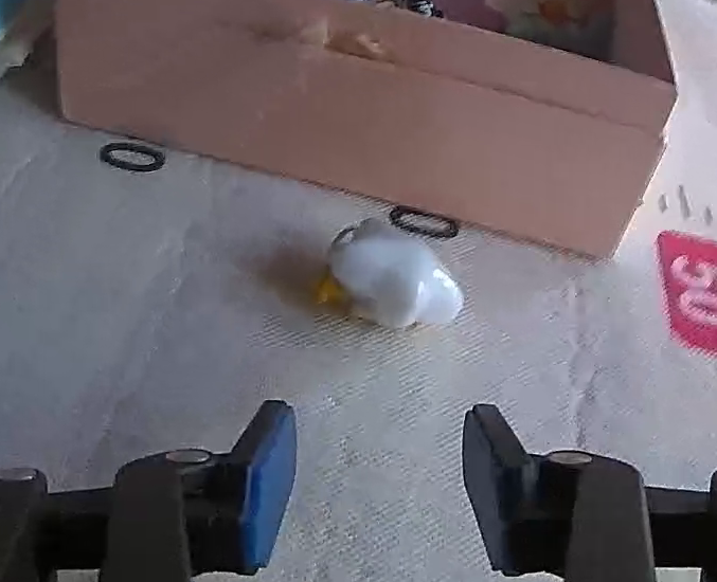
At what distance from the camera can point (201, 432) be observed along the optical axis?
189mm

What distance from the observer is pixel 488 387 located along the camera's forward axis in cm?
21.3

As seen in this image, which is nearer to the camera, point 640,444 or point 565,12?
point 640,444

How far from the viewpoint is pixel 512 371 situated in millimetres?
217

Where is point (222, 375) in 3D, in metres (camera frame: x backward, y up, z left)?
(-0.202, -0.022, 0.035)

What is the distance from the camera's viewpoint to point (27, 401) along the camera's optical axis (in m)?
0.186

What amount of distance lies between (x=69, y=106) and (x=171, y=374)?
11.5 centimetres

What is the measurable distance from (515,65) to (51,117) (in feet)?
0.536

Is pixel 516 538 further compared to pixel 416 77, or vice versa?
pixel 416 77

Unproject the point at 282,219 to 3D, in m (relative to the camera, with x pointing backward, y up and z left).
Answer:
(-0.246, 0.022, 0.024)

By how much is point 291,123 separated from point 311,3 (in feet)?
0.138

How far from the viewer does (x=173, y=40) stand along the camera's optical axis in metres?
0.231

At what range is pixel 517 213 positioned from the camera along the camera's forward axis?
248mm

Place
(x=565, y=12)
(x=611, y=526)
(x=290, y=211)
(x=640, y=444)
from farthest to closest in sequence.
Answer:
(x=565, y=12) > (x=290, y=211) > (x=640, y=444) > (x=611, y=526)

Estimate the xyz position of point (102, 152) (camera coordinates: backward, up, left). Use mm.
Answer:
(-255, 46, 87)

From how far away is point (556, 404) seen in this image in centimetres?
21.2

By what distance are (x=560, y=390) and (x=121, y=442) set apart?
0.118 m

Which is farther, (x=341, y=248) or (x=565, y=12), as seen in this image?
(x=565, y=12)

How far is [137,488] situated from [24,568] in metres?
0.017

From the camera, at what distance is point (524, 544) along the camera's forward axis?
95 millimetres

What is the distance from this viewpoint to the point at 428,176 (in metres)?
0.246

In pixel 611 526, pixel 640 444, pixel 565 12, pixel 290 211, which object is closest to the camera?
pixel 611 526

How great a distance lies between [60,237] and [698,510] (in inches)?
7.71
